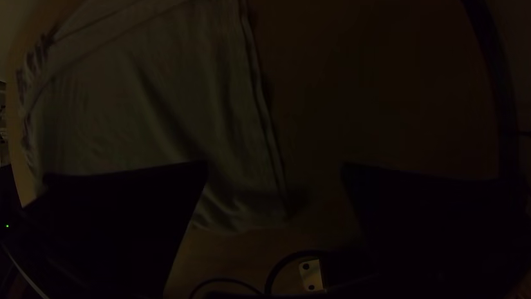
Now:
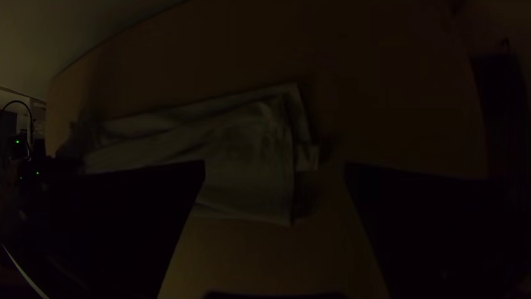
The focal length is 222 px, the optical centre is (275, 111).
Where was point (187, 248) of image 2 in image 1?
[119, 132]
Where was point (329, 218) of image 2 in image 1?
[282, 30]
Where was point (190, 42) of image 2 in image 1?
out of view
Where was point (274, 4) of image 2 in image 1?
out of view
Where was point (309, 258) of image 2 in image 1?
[267, 94]
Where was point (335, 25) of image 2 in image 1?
out of view
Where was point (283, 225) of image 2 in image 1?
[225, 51]
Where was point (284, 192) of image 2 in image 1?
[222, 10]
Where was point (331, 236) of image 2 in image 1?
[290, 54]
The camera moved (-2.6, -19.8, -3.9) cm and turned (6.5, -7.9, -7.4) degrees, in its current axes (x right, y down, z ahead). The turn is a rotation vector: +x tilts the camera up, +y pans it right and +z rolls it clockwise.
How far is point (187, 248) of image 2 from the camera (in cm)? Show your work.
Same point in image 1: (119, 132)
Lens distortion: too large to triangulate
Depth by eye ≈ 29.6 cm
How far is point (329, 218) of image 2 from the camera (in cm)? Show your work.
Same point in image 1: (282, 30)
Lens distortion: too large to triangulate
Depth by eye ≈ 26.3 cm
